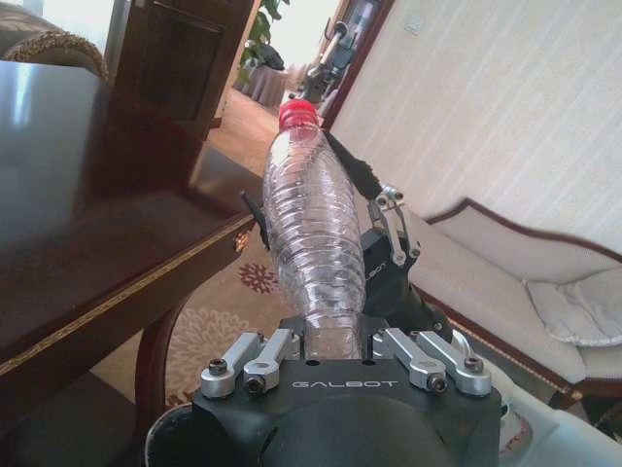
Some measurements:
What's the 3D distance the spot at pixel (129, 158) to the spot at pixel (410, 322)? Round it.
approximately 0.4 meters
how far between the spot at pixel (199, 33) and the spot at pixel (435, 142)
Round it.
approximately 1.5 meters
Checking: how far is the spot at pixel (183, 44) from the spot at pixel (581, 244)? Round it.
approximately 2.5 meters
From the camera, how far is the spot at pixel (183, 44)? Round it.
approximately 2.1 meters
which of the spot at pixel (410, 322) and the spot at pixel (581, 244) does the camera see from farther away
the spot at pixel (581, 244)
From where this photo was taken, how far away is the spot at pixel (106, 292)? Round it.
approximately 0.3 meters
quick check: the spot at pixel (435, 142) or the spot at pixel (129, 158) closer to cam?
the spot at pixel (129, 158)
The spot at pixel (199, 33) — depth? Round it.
approximately 2.2 meters
